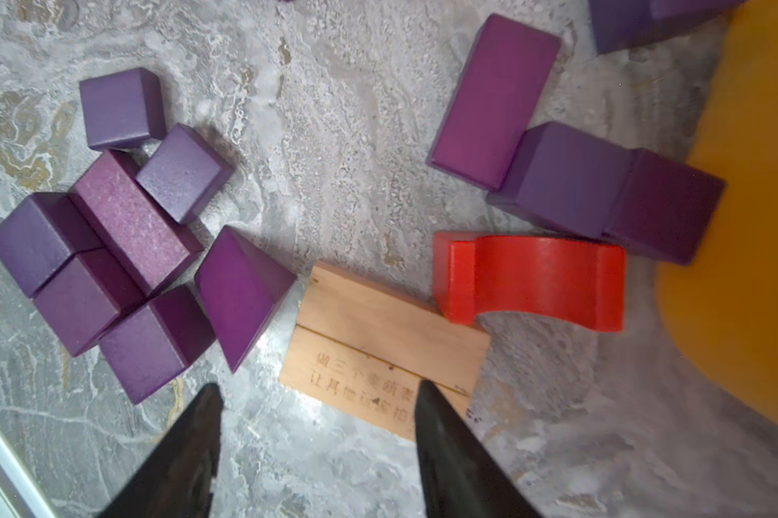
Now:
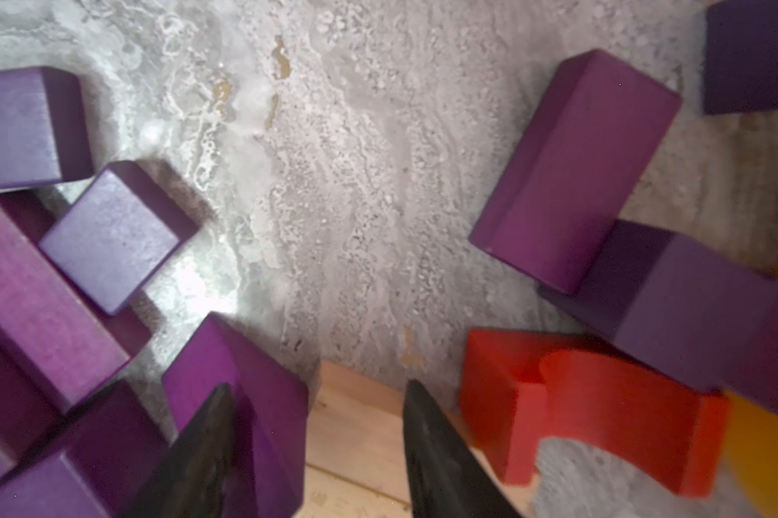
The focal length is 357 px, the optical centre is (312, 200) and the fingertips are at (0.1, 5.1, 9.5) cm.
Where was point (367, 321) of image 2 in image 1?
[356, 232]
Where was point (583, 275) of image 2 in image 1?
[505, 173]
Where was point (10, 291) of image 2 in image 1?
[116, 210]
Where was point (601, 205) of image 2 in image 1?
[514, 121]
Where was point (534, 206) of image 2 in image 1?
[461, 125]
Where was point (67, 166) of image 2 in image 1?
[152, 129]
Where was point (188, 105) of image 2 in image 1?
[226, 88]
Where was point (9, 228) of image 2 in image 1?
[117, 169]
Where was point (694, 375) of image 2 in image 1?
[585, 226]
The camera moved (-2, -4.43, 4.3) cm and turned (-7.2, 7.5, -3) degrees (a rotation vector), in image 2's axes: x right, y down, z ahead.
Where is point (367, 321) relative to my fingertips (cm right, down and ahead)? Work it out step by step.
Same point in image 1: (356, 232)
Lens distortion: small
With the camera's turn undone = (356, 232) rotated by (7.2, -7.5, 3) degrees = (308, 188)
Disparity in y = 188 - 321 = -133 px
Pixels from centre = 188 - 200 = -12 px
Depth = (focal length · move down - pixels from centre · move ahead) / disparity = (357 · (-4.43) - (-12) · 4.3) / (-133) = (-1581.51 - (-51.6)) / (-133) = -1529.91 / (-133) = 11.5 cm
Right of the camera ≈ 1.8 cm
Down from the camera ≈ 3.7 cm
Offset = (right, down, depth) - fingertips = (1.8, 3.7, 11.5) - (0.1, 5.1, 9.5) = (1.7, -1.4, 2.0) cm
Would closing now pinch that exact spot? no
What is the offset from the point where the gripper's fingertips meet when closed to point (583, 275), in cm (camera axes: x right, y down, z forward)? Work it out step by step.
Same point in image 1: (505, 173)
Lens distortion: small
With the camera's turn undone = (505, 173) rotated by (7.2, -7.5, 3) degrees = (453, 139)
Disparity in y = 139 - 275 = -136 px
Pixels from centre = 139 - 200 = -61 px
Depth = (focal length · move down - pixels from centre · move ahead) / disparity = (357 · (-4.43) - (-61) · 4.3) / (-136) = (-1581.51 - (-262.3)) / (-136) = -1319.21 / (-136) = 9.7 cm
Right of the camera = (x - centre x) · depth / focal length = (583 - 312) · 9.7 / 357 = 7.4 cm
Down from the camera = (y - centre y) · depth / focal length = (275 - 200) · 9.7 / 357 = 2.0 cm
Offset = (right, down, depth) - fingertips = (7.4, 2.0, 9.7) - (0.1, 5.1, 9.5) = (7.3, -3.1, 0.2) cm
Would closing now pinch that exact spot? no
